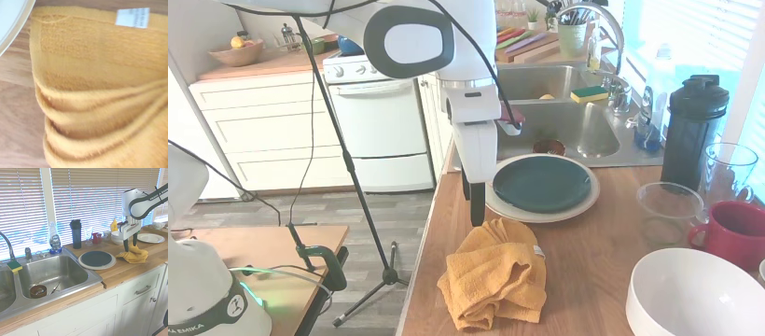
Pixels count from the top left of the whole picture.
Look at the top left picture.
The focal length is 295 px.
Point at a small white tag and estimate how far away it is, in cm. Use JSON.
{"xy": [133, 17], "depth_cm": 23.8}
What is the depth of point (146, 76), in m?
0.24
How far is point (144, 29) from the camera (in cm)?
24.0
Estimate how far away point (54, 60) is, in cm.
23.0
